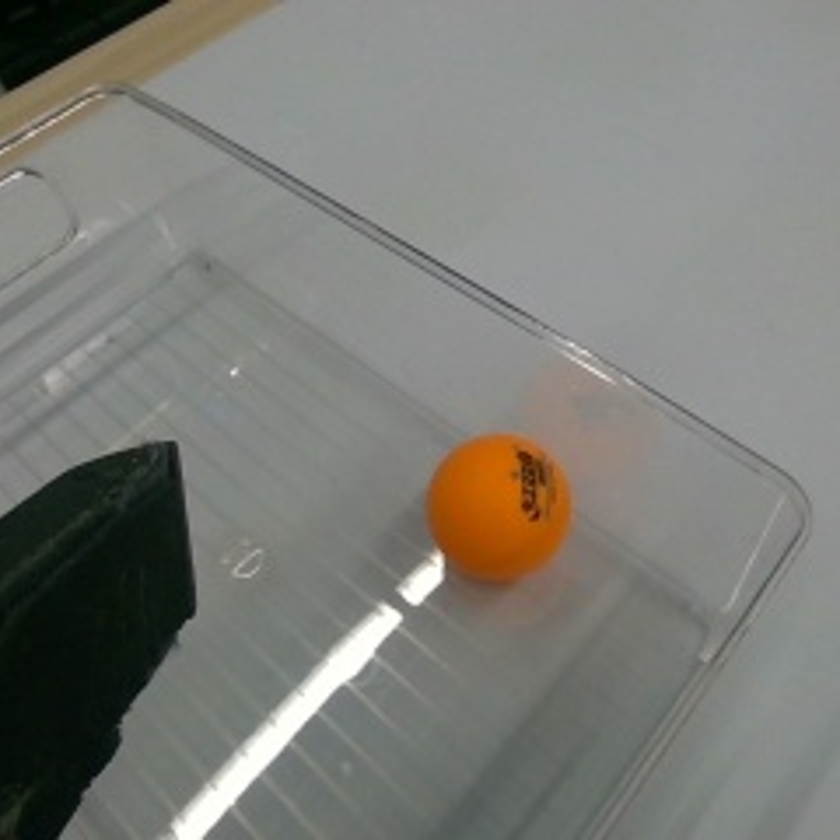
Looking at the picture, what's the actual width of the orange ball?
1.5 inches
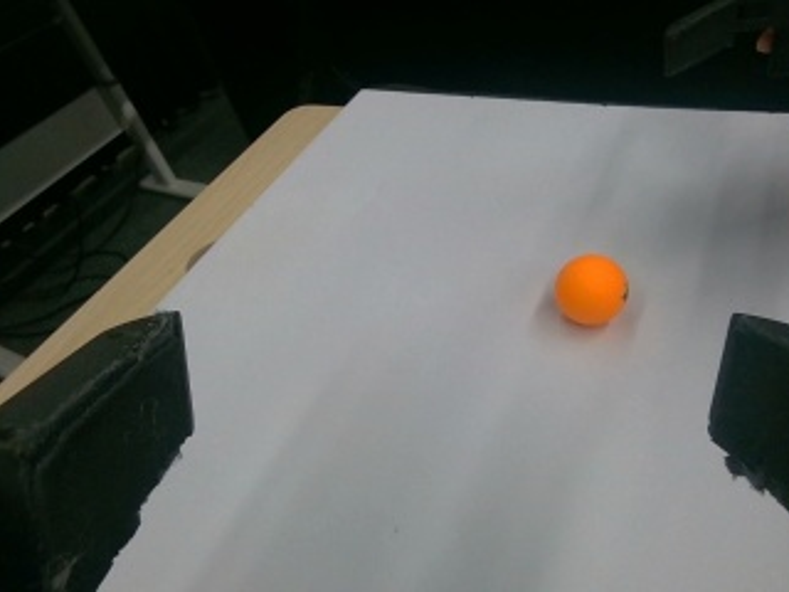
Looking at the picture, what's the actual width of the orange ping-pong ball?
1.5 inches
